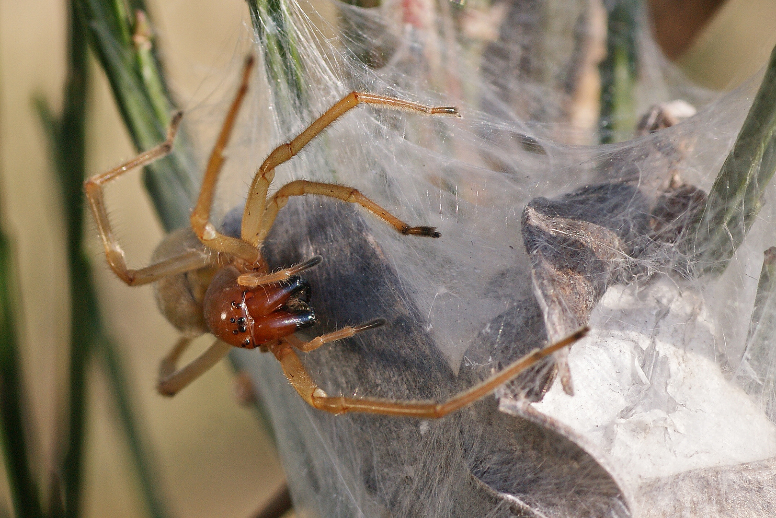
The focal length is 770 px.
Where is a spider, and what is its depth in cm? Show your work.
Position in the image: (247, 282)
Edges: (88, 181), (488, 391)
Apparent size = √((488 − 88)² + (391 − 181)²) = 452 px
Real size ≈ 2.5 cm
Distance = focal length × real size ÷ apparent size = 770 × 2.5 ÷ 452 = 4.3 cm
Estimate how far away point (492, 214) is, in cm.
3.8
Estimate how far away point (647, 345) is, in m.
0.035
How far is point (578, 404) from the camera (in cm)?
3.2
